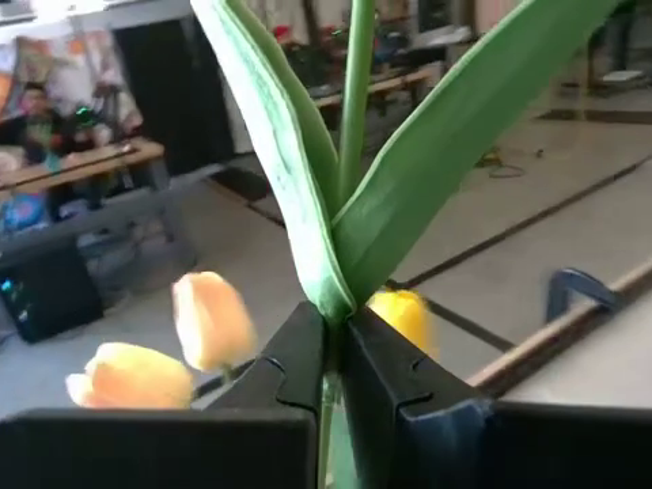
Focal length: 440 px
The distance between the lens and the spot at <272, 299> is 2.49 metres.
The camera's distance to the spot at <405, 348> comes out to 0.08 metres.
The spot at <34, 272> is at a depth of 2.38 metres.
The vector from the spot at <83, 273> to the spot at <307, 143> has a length of 2.83 metres.
Between the spot at <34, 272> and the spot at <272, 299>, the distance is 1.37 metres.
Looking at the spot at <83, 273> and the spot at <524, 59>, what sits nearer the lens is the spot at <524, 59>.
Between the spot at <307, 143> and the spot at <501, 235>, the one lying at greater depth is the spot at <501, 235>.
